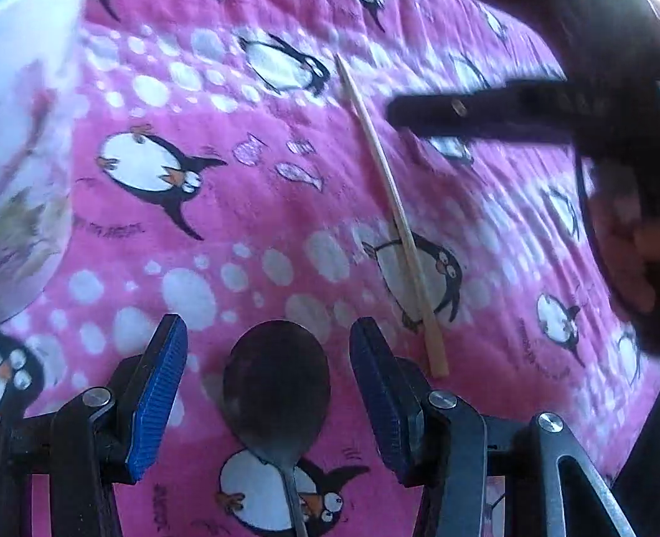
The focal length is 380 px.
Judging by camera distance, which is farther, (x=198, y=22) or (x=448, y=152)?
(x=448, y=152)

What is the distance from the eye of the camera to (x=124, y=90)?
0.15m

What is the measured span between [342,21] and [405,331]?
0.21 m

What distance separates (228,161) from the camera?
0.16 metres

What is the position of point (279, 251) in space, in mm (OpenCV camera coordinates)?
(-20, -7, 155)

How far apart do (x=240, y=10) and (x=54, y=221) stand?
0.581 ft

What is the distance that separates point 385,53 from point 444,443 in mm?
270

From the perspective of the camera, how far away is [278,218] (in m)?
0.16

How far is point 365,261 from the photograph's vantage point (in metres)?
0.17

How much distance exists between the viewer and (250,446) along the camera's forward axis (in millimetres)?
117

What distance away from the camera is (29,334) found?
0.10 meters

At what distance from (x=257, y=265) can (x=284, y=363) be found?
0.141 feet

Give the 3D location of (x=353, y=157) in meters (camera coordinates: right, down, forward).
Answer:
(0.014, -0.058, 0.198)

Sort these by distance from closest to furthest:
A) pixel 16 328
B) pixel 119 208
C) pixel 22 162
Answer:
pixel 22 162 < pixel 16 328 < pixel 119 208

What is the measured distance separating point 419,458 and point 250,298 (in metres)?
0.09

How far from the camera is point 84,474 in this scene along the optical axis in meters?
0.05

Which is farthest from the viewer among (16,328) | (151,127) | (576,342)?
(576,342)

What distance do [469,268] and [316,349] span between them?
10.9 cm

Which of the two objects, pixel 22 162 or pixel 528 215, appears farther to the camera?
pixel 528 215

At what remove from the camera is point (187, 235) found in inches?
5.51

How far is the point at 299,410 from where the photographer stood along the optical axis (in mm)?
123

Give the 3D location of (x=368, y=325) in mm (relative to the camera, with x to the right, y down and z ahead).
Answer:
(12, 17, 115)

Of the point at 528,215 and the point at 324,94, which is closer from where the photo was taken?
the point at 324,94
